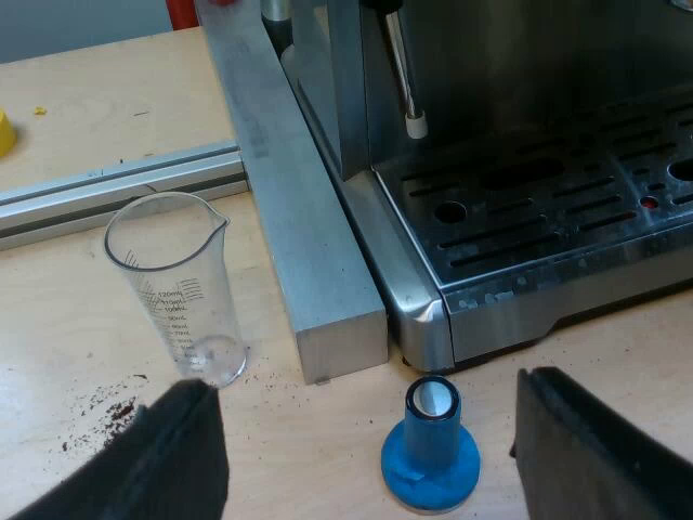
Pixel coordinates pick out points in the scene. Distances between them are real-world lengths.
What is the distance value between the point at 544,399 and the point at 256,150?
1.255 feet

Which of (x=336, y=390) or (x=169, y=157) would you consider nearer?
(x=336, y=390)

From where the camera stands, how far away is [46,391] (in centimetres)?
39.6

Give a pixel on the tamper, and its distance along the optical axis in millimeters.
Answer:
(431, 445), 303 millimeters

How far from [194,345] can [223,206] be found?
0.17 m

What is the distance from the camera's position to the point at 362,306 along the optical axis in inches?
14.09

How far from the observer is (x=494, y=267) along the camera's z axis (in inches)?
14.29

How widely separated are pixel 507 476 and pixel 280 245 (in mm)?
181

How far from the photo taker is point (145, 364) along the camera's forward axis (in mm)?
404

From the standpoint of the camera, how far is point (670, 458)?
8.3cm

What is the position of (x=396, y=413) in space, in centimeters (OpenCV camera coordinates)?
(2.3, 7.7, 37.0)

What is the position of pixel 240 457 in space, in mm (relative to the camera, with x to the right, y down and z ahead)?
(-62, 99, 359)

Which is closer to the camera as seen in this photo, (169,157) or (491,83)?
(491,83)

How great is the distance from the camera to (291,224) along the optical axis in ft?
1.33

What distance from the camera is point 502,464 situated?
0.35 metres

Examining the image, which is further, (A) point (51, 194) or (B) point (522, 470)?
(A) point (51, 194)

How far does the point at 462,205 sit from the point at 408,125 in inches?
2.37

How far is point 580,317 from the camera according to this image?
0.41m

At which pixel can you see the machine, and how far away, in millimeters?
(520, 217), 388 millimeters
